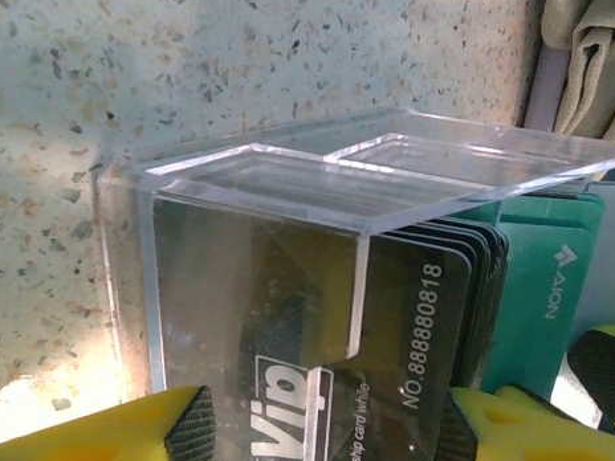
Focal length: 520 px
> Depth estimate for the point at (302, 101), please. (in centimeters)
12 cm
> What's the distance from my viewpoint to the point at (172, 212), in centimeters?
9 cm
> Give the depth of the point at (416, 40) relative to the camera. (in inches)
6 in
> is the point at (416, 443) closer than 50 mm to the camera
no
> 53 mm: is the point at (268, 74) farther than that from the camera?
yes
